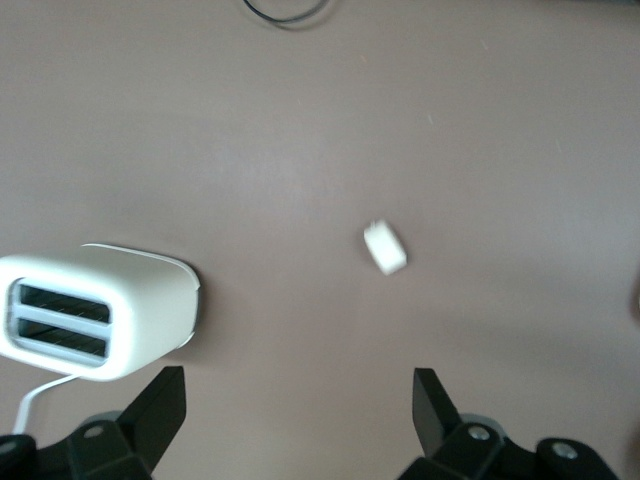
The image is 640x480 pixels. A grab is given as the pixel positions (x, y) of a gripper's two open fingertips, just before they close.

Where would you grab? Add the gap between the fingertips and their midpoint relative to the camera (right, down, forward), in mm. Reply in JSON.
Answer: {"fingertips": [[368, 258], [403, 236]], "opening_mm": 55, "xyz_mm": [83, 4, 520]}

